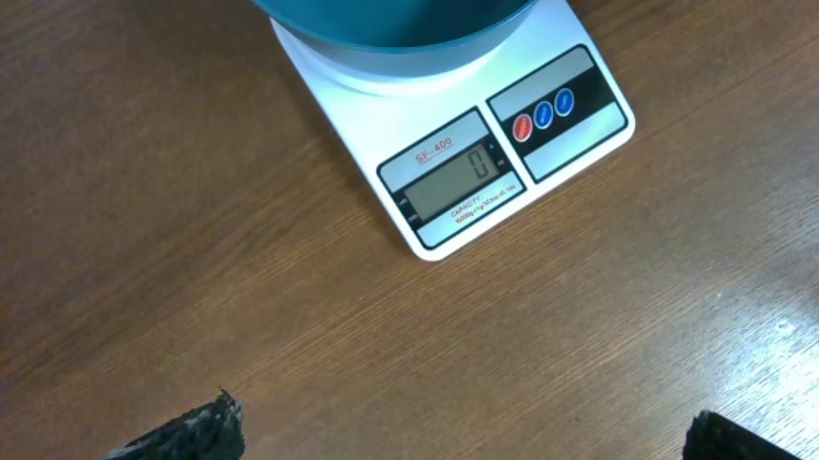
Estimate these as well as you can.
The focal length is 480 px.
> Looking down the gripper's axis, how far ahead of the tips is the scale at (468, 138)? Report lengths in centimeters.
20.4 cm
